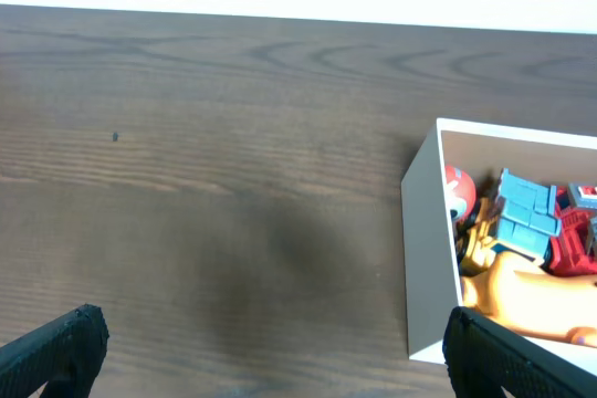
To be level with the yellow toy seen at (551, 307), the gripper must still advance 116 mm.
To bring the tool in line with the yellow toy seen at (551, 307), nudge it right.
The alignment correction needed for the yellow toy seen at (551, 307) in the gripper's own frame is 193 mm to the right and 102 mm down.
